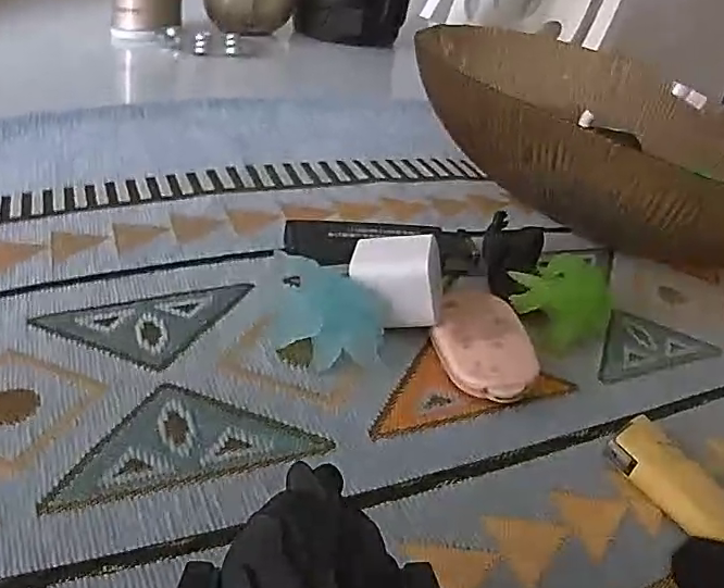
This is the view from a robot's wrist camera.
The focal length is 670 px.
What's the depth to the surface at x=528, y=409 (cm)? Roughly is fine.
22
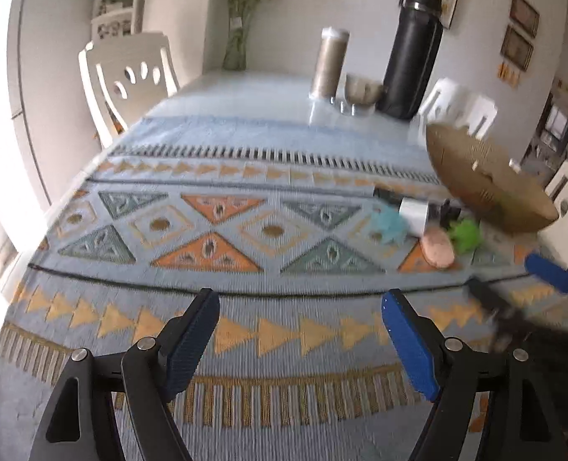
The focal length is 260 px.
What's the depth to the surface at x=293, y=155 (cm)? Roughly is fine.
32
